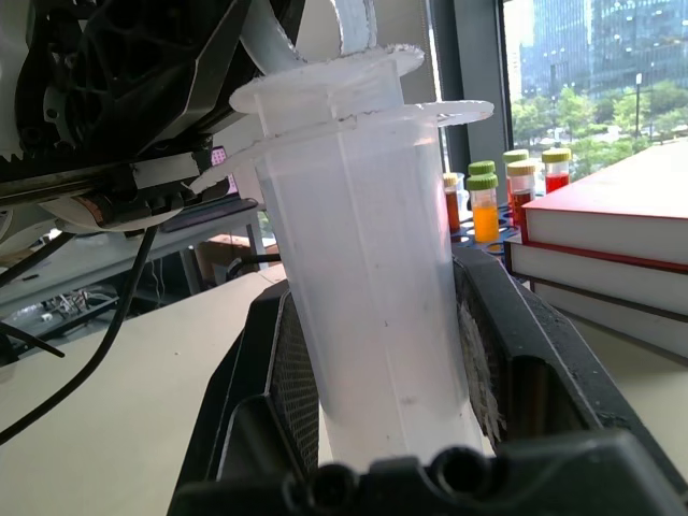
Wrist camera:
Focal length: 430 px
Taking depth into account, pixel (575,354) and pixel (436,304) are 2.5 cm apart.
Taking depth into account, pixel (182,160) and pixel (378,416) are 8.3 cm apart.
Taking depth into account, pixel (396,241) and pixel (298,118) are 2.7 cm apart.
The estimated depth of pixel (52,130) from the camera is 11.0 cm.
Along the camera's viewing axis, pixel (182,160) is 11.5 cm out.
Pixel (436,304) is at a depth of 7.9 cm.
